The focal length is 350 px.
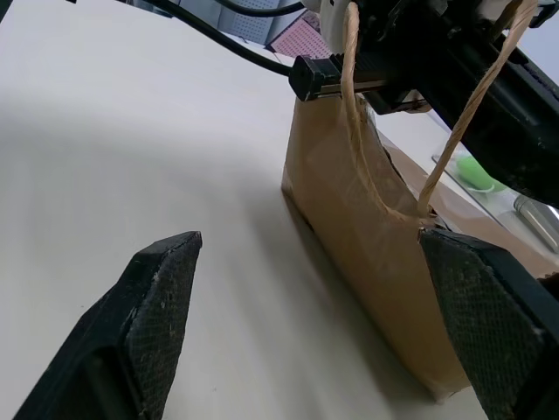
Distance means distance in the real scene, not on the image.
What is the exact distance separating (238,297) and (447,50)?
157mm

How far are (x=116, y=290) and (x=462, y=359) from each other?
7.9cm

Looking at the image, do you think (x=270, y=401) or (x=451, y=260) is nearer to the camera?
(x=451, y=260)

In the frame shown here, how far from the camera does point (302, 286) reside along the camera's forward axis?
22.5 cm

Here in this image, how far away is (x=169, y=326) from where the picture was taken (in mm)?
76

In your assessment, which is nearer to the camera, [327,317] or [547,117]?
[547,117]

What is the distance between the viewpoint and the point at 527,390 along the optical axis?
6.0 cm

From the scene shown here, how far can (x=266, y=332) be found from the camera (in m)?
0.187

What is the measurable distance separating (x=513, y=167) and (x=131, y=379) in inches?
4.65

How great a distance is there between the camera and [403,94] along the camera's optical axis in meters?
0.139

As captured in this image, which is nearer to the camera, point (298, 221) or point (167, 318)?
point (167, 318)

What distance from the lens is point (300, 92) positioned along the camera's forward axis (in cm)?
11.7

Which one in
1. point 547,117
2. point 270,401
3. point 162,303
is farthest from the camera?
point 270,401

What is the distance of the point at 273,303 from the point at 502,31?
6.57 inches

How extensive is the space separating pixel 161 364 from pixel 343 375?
142 mm

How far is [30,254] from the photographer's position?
0.172 m

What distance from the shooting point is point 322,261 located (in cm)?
25.2

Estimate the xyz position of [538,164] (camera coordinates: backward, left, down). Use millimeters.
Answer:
(-100, -78, -13)

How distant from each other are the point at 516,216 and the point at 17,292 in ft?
1.952

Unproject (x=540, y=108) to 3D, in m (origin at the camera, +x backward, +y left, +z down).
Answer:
(-0.102, -0.080, -0.031)

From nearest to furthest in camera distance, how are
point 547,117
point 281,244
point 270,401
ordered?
point 547,117, point 270,401, point 281,244

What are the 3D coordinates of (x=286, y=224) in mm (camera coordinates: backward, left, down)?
(-269, -10, 11)

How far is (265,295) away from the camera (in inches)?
8.17
